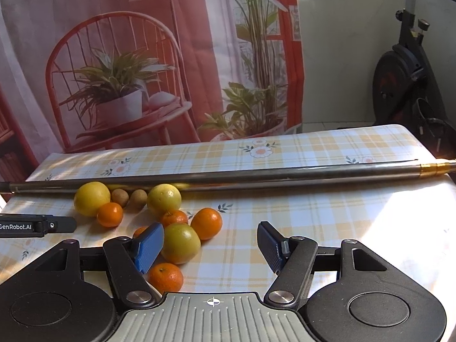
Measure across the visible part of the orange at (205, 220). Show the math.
True span ≈ 3.4 cm
Edges: (199, 211), (216, 234)
Span in pixels = √((216 - 199)² + (234 - 211)²) = 29 px
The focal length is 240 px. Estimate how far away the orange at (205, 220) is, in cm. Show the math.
Depth = focal length × true span / span in pixels = 240 × 3.4 / 29 = 28.1 cm
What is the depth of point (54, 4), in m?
0.418
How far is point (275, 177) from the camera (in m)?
0.317
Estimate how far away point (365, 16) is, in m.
0.900
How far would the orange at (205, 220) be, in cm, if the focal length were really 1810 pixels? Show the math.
Depth = focal length × true span / span in pixels = 1810 × 3.4 / 29 = 212.2 cm
